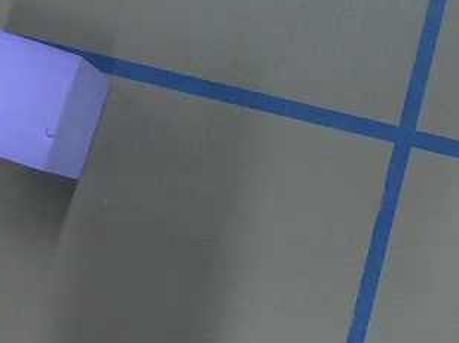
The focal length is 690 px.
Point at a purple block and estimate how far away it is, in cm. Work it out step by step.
Location: (21, 101)
Endpoints: (2, 156), (38, 43)
Span in the image = √((38 − 2)² + (156 − 43)²) = 119 px
Physical span ≈ 5.9 cm
Distance = focal length × physical span ÷ span in the image = 690 × 5.9 ÷ 119 = 34.2 cm
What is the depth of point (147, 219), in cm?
39.5
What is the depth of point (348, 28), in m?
0.404
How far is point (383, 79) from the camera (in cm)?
40.3
